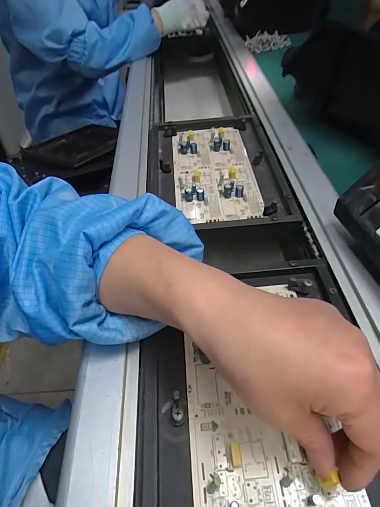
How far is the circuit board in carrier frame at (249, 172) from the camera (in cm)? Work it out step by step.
Opposite edges: (146, 185), (288, 185)
Actual span ≈ 19.4 cm
Apparent span = 288 - 146 = 142 px
Focal length ≈ 320 px
Distance = focal length · actual span / apparent span = 320 · 19.4 / 142 = 43.7 cm
